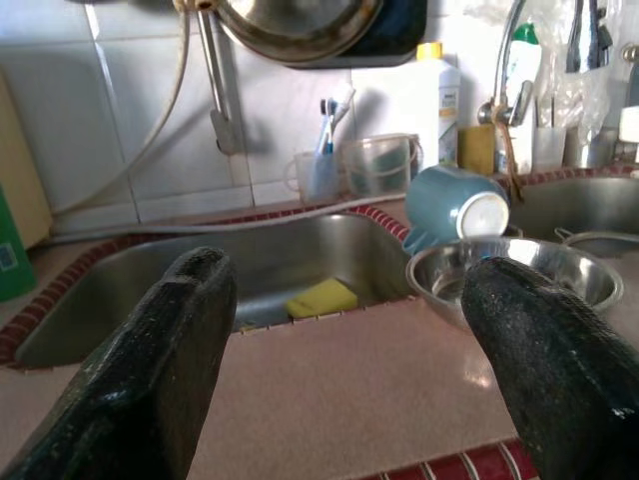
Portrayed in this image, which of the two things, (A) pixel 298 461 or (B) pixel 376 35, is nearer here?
(A) pixel 298 461

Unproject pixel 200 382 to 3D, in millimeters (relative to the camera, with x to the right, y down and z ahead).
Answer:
(-24, 27, 77)

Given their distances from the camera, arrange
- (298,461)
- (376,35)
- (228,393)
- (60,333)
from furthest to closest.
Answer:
(376,35) → (60,333) → (228,393) → (298,461)

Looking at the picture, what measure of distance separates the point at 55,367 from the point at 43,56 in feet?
1.595

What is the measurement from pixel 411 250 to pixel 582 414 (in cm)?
37.7

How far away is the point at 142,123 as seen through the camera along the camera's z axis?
607 mm

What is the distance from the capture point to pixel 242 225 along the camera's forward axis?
59.5cm

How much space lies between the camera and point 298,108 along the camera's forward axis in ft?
2.144

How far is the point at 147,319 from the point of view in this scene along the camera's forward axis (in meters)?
0.068

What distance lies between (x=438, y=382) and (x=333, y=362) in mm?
67

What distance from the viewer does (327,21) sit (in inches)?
21.76

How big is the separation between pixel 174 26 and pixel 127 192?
0.259 meters

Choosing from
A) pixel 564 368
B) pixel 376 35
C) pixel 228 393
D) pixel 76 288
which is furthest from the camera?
pixel 376 35

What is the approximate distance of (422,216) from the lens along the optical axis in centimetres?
41.9

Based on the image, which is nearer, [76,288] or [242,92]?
[76,288]

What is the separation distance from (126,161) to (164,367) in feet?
2.094

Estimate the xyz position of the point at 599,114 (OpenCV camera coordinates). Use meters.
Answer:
(0.428, -0.195, 0.619)

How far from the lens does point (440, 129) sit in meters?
0.616

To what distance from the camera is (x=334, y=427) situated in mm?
210

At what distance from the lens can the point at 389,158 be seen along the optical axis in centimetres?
59.8

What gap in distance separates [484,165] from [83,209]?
0.678 metres

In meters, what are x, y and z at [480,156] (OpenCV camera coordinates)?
(0.280, -0.149, 0.715)

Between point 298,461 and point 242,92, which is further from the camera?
point 242,92
